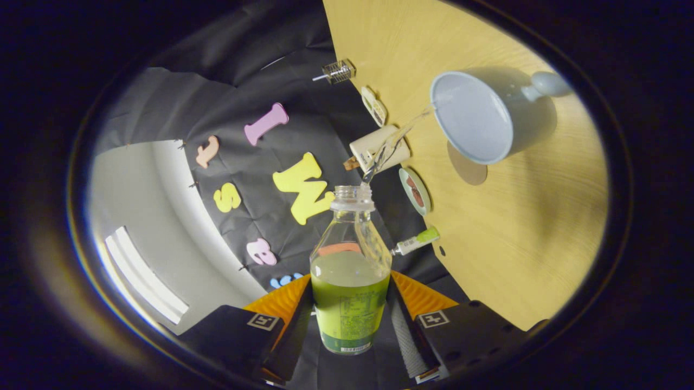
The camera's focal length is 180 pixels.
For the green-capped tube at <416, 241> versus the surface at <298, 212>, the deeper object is the surface at <298, 212>.
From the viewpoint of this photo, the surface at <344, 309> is 9.2 centimeters away.
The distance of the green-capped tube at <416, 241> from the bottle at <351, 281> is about 61.3 centimeters.
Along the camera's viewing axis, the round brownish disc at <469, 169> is 28.5 centimeters out.
